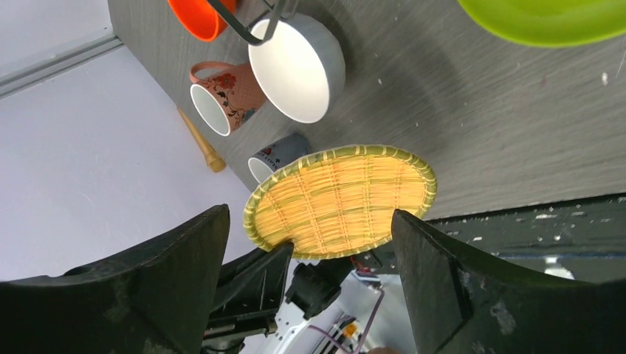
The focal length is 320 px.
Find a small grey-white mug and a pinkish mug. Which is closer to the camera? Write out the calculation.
Small grey-white mug: pixel (277, 155), depth ≈ 47.9 cm
Pinkish mug: pixel (218, 96), depth ≈ 40.8 cm
Depths: 40.8 < 47.9
Closer: pinkish mug
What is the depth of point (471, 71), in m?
0.275
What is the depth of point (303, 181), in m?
0.248
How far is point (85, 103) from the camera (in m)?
0.803
